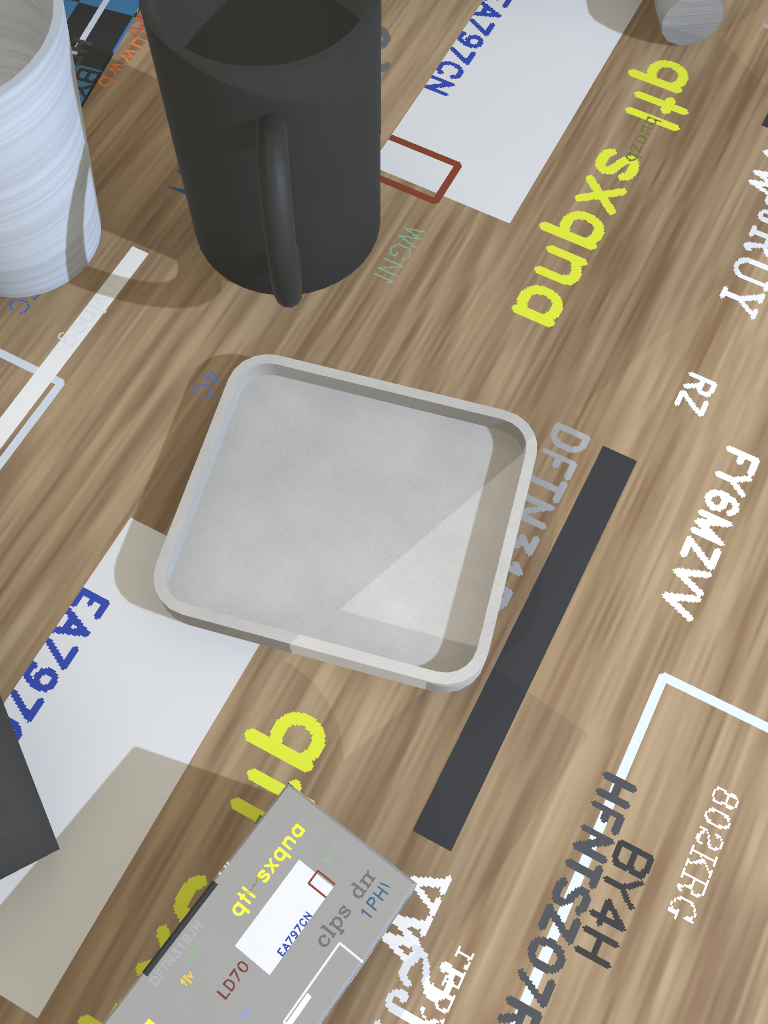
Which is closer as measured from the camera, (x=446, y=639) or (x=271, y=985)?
(x=271, y=985)

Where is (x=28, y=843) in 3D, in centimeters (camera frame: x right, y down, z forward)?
(-10.4, 9.7, 30.5)

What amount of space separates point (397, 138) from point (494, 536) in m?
0.191

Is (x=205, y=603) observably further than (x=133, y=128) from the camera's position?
No

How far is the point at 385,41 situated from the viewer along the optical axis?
0.474 metres

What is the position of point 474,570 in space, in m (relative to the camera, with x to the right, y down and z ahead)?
(0.032, 0.021, 0.367)

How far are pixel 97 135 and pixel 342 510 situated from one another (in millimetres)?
209

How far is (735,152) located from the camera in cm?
44.9

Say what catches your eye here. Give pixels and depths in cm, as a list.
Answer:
- mug [271, 118]: 32.7 cm

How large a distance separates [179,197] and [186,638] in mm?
193

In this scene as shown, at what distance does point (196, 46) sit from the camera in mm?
378

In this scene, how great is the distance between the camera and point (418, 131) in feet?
1.483

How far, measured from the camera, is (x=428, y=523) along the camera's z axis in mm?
374

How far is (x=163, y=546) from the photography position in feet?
1.183

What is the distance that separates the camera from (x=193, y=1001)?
0.279 m

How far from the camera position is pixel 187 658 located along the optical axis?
1.168 ft

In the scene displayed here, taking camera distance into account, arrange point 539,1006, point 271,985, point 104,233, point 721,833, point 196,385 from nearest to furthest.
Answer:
point 271,985, point 539,1006, point 721,833, point 196,385, point 104,233

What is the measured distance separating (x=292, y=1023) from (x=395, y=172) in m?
0.327
